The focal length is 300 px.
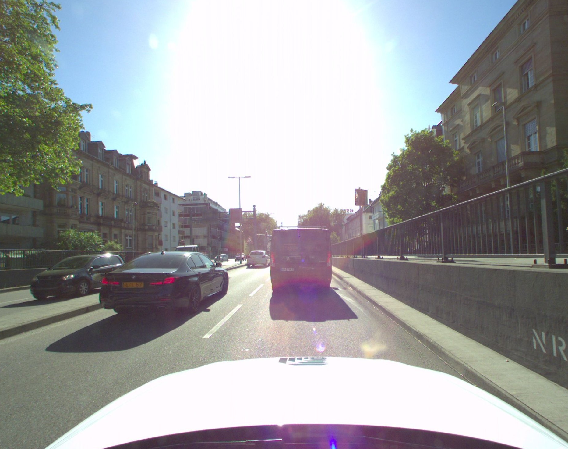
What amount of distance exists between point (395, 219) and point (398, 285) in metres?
30.5

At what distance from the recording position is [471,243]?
15.1 feet

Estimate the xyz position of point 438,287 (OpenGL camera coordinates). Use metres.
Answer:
(2.75, -1.11, -5.04)

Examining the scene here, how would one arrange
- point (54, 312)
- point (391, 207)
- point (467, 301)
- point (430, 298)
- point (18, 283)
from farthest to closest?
point (391, 207) → point (18, 283) → point (54, 312) → point (430, 298) → point (467, 301)

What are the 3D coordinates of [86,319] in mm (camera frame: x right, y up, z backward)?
(-3903, -1890, -5992)

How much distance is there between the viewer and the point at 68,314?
667 centimetres

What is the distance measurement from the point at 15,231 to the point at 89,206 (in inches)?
489

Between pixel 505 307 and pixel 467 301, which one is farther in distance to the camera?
pixel 467 301

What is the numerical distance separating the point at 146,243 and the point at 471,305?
5422 cm

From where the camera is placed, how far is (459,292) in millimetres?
4349

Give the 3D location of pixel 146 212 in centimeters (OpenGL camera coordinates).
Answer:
(-2329, 184, -5217)

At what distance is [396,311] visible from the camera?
5948mm

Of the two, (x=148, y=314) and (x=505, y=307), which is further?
(x=148, y=314)

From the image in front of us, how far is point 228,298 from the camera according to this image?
892 cm

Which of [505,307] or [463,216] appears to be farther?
[463,216]

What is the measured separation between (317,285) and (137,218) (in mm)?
48889

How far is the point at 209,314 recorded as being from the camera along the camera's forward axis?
22.8 feet

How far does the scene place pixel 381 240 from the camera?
9912 mm

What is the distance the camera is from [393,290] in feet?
25.0

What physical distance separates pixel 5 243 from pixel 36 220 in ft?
12.5

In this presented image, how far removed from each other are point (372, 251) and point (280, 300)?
468 centimetres

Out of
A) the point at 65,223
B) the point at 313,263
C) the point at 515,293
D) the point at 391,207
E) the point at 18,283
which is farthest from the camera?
the point at 65,223

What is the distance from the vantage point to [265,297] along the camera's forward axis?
29.4 feet
